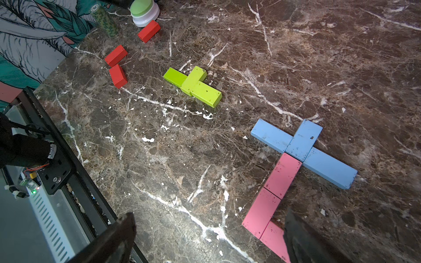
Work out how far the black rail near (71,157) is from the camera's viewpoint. 355 mm
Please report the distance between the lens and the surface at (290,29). 317 mm
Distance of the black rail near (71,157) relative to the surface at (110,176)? 136 mm
